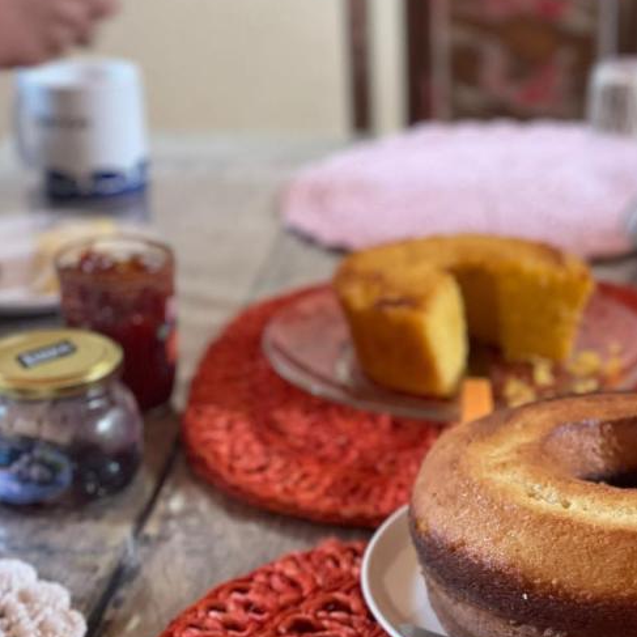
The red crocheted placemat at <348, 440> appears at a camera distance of 1.316 meters.
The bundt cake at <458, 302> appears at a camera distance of 1.416 meters.
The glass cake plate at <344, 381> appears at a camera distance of 1.381 meters.
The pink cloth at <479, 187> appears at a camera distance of 1.784 meters.
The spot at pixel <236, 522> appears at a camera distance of 1.234 meters.
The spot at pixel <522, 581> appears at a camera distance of 1.028 meters.
